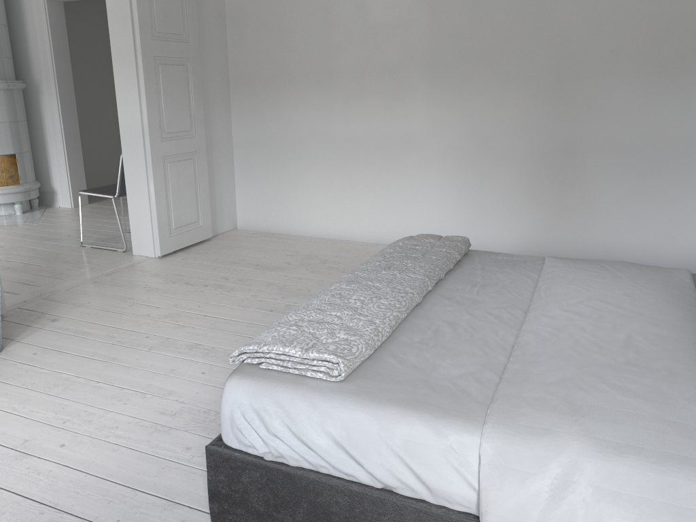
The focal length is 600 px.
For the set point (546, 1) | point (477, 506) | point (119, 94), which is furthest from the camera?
point (119, 94)

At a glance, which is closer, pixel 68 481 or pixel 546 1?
pixel 68 481

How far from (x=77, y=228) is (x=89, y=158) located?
248 centimetres

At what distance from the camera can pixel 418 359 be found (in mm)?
1672

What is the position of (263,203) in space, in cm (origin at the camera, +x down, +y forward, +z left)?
(-50, 549, 77)

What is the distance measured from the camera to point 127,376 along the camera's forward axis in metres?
2.77

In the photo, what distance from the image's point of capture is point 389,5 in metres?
4.58

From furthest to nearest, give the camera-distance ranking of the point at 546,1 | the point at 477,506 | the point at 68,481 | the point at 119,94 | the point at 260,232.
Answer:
the point at 260,232
the point at 119,94
the point at 546,1
the point at 68,481
the point at 477,506

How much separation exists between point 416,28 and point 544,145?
1.29 m

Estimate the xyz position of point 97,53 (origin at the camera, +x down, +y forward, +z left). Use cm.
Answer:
(-264, 773, 321)

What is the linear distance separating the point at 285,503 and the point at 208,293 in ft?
7.93

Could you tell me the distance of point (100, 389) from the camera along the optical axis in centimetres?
265

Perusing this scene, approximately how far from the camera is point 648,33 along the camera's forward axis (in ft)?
13.0

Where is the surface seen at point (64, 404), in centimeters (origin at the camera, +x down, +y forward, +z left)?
(61, 252, 118)

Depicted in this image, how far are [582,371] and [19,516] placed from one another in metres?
1.72

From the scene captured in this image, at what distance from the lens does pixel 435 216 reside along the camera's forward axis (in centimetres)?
486

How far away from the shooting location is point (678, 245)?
13.8ft

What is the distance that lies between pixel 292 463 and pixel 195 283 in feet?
8.78

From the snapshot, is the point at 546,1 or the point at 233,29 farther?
the point at 233,29

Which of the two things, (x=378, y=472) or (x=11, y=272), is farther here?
(x=11, y=272)

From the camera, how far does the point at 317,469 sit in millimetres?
1552

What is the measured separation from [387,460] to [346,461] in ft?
0.37

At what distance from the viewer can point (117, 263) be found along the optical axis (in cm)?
453
